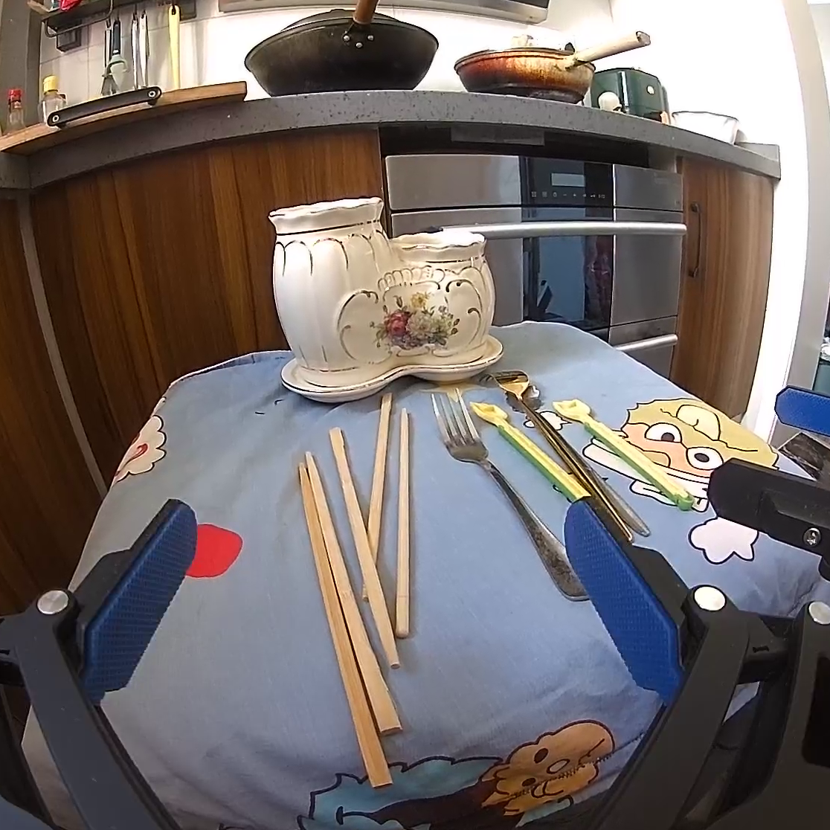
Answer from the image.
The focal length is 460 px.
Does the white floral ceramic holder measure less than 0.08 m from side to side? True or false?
False.

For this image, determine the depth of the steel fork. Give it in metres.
0.318 m.

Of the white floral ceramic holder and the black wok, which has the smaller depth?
The white floral ceramic holder.

